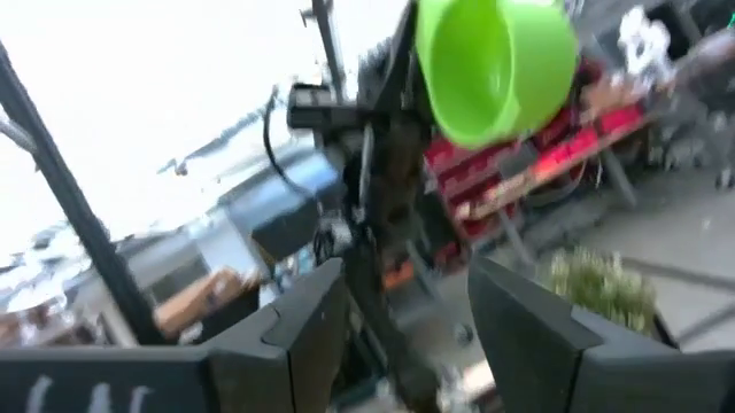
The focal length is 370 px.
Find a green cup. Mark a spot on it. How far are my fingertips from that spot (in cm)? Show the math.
Where the fingertips would meet: pixel (405, 271), depth ≈ 10.9 cm
Green cup: pixel (496, 46), depth ≈ 21.0 cm
Forward = object depth - fingertip depth = 21.0 - 10.9 = 10.1 cm
Right of the fingertips ≈ 6.2 cm
Down from the fingertips ≈ -11.1 cm
Straight-line distance = sqrt(forward^2 + right^2 + down^2) = sqrt(10.1^2 + 6.2^2 + (-11.1)^2) = 16.2 cm
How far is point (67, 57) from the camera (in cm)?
245.1
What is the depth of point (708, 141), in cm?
294.1
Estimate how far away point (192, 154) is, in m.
4.021
